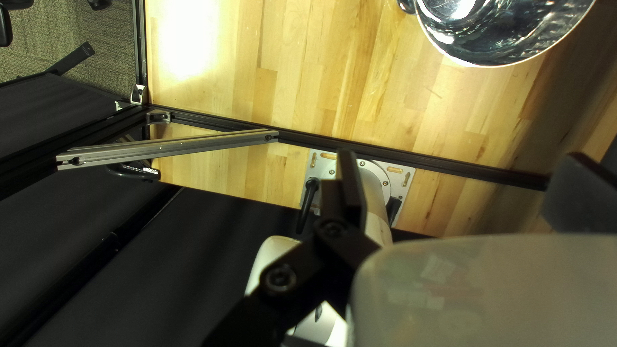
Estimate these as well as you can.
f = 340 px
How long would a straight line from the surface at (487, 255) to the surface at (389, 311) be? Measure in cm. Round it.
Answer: 3 centimeters
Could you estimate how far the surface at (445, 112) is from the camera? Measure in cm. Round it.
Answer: Its depth is about 55 centimeters.
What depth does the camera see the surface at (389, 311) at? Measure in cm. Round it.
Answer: 7 centimeters, roughly.
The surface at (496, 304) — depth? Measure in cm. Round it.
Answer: 6 centimeters or so.
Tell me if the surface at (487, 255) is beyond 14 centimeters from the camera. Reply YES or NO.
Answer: NO.
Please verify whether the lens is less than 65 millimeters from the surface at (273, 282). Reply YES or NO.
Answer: NO.
